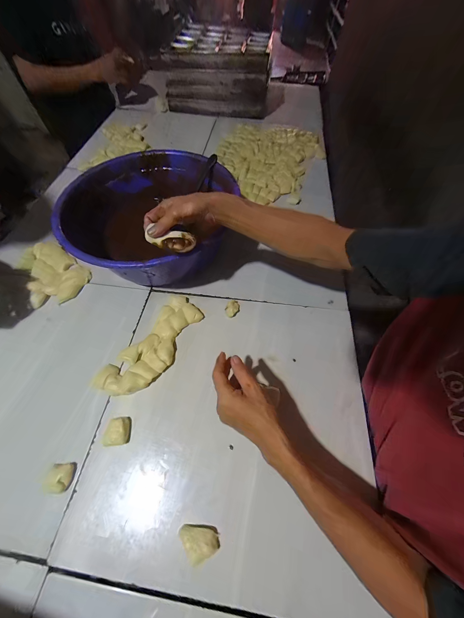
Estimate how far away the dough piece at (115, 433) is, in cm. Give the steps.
Opposite edges: (116, 417), (116, 446)
Actual size ≈ 5.2 cm
Apparent size = 446 − 417 = 29 px
Focal length ≈ 220 px
Depth = focal length × actual size ÷ apparent size = 220 × 5.2 ÷ 29 = 39.4 cm
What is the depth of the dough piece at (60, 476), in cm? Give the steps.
Opposite edges: (69, 462), (53, 493)
Actual size ≈ 6.0 cm
Apparent size = √((69 − 53)² + (493 − 462)²) = 35 px
Depth = focal length × actual size ÷ apparent size = 220 × 6.0 ÷ 35 = 37.7 cm
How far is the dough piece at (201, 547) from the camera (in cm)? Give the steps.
Opposite edges: (196, 524), (196, 565)
Actual size ≈ 6.2 cm
Apparent size = 565 − 524 = 41 px
Depth = focal length × actual size ÷ apparent size = 220 × 6.2 ÷ 41 = 33.3 cm
